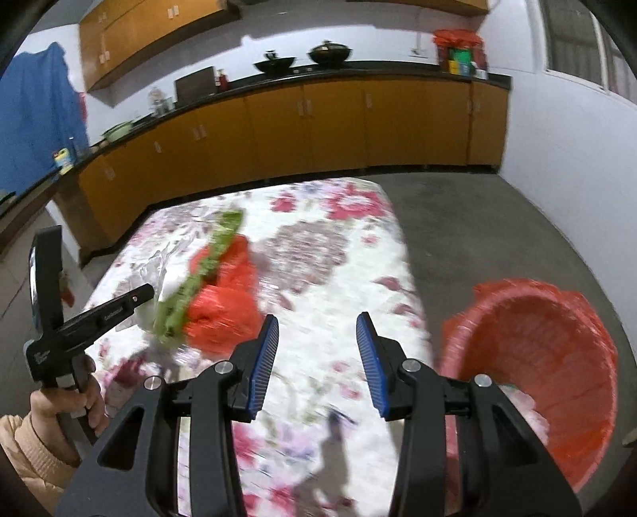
Depth check: which is nearer the camera, pixel (495, 97) or pixel (151, 254)?
pixel (151, 254)
Farther one, pixel (256, 85) or pixel (187, 356)?
pixel (256, 85)
Depth ordering question: pixel (271, 254) in front of pixel (149, 341) relative to the camera? (Y/N)
N
distance camera pixel (508, 336)
(Unit: inches)
10.1 in
How far apart are pixel (271, 254) and pixel (149, 341) in real space, point to point in inches?
8.2 in
How far off is pixel (508, 336) from pixel (187, 356) in inches?
16.3 in
